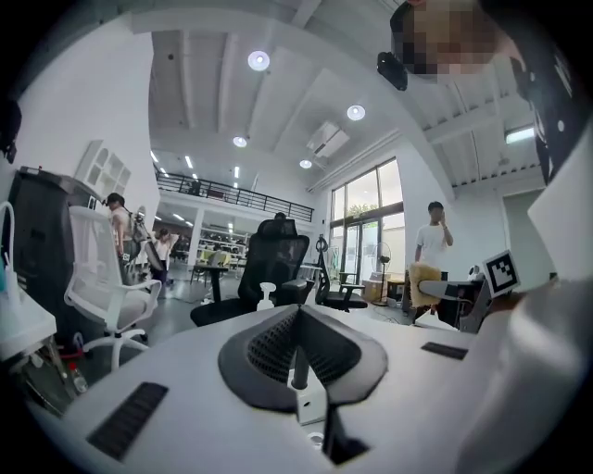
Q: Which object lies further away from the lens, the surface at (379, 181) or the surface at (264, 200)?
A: The surface at (264, 200).
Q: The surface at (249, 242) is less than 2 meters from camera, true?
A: Yes.
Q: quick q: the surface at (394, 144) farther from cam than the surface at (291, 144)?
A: No.
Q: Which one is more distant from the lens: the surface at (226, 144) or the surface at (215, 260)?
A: The surface at (226, 144).
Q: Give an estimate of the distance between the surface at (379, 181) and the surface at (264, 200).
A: 4.35 meters.
